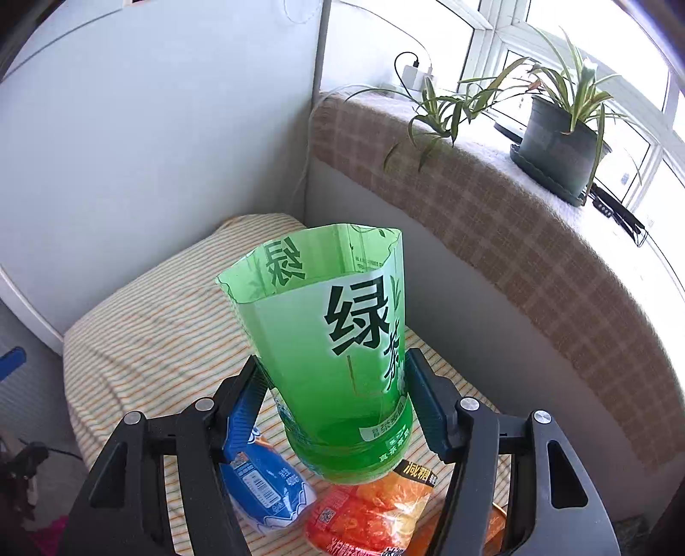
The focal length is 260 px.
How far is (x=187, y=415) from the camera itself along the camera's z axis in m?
0.067

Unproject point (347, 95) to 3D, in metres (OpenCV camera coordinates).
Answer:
(0.017, -0.323, 0.364)

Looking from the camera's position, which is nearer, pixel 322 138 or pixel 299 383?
pixel 299 383

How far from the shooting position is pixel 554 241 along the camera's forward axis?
22.1 cm

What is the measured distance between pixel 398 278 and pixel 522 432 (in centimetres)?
6.9

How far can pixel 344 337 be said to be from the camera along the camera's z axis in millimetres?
77

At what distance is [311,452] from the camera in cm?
9.7

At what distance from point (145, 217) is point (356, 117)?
379 millimetres

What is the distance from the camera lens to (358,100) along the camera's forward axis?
13.48 inches

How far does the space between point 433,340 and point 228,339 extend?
0.332 meters

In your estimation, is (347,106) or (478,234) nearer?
(478,234)

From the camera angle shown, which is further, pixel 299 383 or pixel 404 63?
pixel 404 63

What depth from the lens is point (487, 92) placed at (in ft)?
0.648

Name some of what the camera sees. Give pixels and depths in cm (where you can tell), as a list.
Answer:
- red cup (367, 517)
- held green cup (338, 350): 7.9 cm
- potted plant (556, 145)
- blue cup (261, 478): 14.7 cm

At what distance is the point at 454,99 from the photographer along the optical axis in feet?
0.697

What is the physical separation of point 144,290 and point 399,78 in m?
0.636

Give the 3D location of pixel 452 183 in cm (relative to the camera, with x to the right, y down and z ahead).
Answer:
(14.6, -12.9, 29.6)

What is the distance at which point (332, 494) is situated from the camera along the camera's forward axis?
0.145 metres
